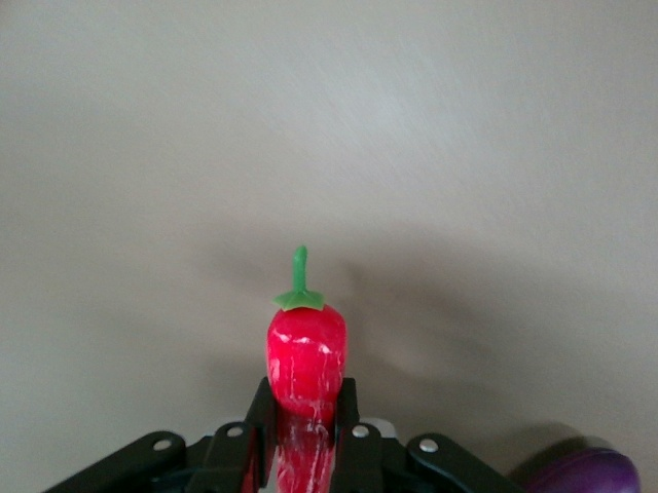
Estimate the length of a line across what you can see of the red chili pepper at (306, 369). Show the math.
True size ≈ 2.7 cm
Edge pixels: (267, 369), (343, 369)
Apparent size = 343 - 267 = 76 px
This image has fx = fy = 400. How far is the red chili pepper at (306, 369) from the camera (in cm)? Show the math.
Distance from the camera = focal length × true size / apparent size = 400 × 2.7 / 76 = 14.2 cm
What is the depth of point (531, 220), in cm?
18.8
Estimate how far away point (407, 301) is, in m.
0.204
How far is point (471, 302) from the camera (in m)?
0.198
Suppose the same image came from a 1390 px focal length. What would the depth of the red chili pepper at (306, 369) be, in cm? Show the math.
Distance from the camera = focal length × true size / apparent size = 1390 × 2.7 / 76 = 49.4 cm
